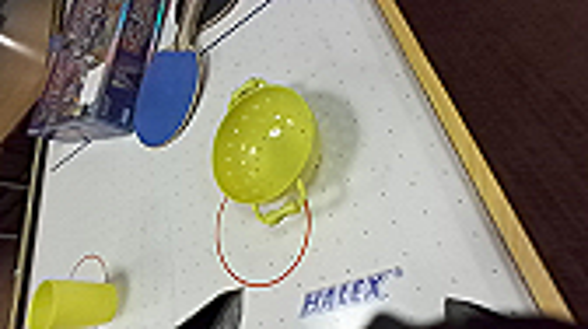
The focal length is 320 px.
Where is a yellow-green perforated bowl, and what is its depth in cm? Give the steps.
Location: (267, 134)
Endpoints: (215, 140), (307, 160)
Size in pixels = √((307 - 215)² + (160 - 140)²) = 94 px
True size ≈ 10.2 cm
Distance from the camera = focal length · true size / size in pixels = 320 · 10.2 / 94 = 34.7 cm
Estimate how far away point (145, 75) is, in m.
0.536
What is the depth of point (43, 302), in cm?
40.1
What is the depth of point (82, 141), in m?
0.624
